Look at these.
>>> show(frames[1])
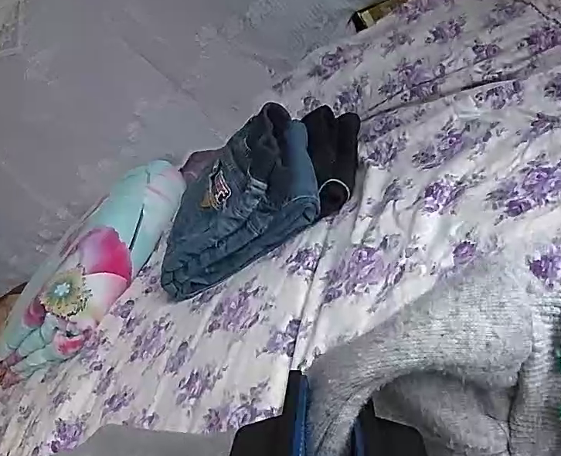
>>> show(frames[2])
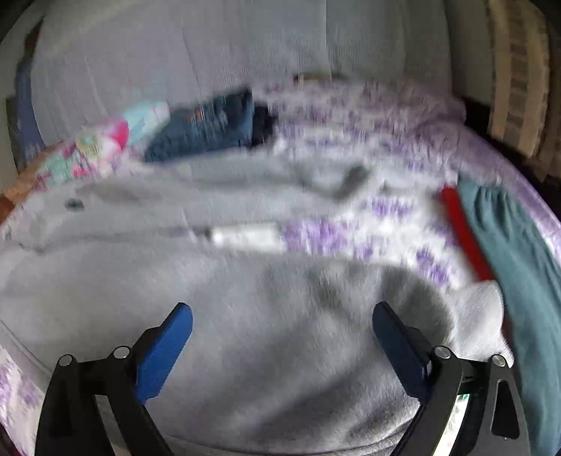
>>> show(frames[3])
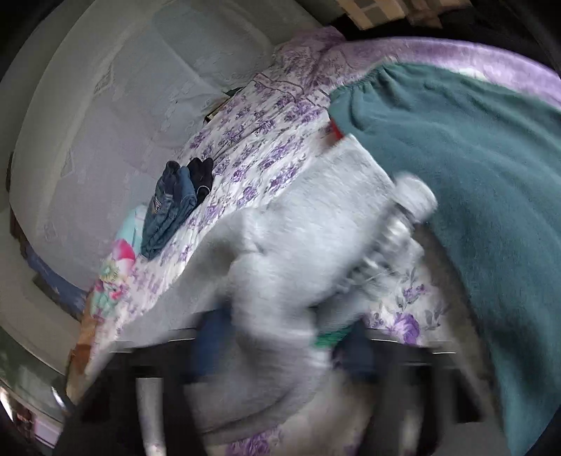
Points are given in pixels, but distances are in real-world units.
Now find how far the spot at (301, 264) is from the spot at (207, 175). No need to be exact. About 52 centimetres.
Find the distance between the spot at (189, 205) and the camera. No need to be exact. About 47 centimetres.
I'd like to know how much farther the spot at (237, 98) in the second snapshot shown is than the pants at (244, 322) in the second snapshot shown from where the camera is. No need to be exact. About 27 centimetres.
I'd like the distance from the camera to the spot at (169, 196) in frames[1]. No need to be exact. About 90 centimetres.
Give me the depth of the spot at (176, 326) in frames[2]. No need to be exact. About 9 centimetres.
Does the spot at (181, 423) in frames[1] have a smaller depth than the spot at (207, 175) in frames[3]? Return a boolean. True
